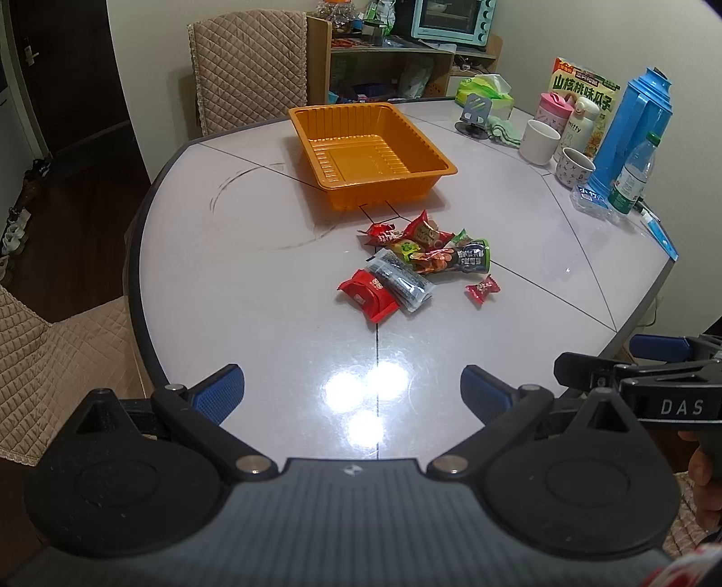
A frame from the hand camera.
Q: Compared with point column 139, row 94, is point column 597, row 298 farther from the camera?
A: Nope
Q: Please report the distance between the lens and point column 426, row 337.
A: From the viewpoint of this photo, point column 426, row 337 is 38.0 cm away.
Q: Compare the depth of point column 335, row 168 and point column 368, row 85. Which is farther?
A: Comparing point column 368, row 85 and point column 335, row 168, the more distant object is point column 368, row 85.
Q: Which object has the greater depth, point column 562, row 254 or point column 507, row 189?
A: From the camera's viewpoint, the farther of point column 562, row 254 and point column 507, row 189 is point column 507, row 189.
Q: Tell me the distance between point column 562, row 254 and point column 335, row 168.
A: Point column 562, row 254 and point column 335, row 168 are 41.8 cm apart.
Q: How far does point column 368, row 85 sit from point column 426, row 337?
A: Between point column 426, row 337 and point column 368, row 85, the distance is 140.3 cm.
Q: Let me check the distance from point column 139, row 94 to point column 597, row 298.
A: distance from point column 139, row 94 to point column 597, row 298 is roughly 163.5 cm
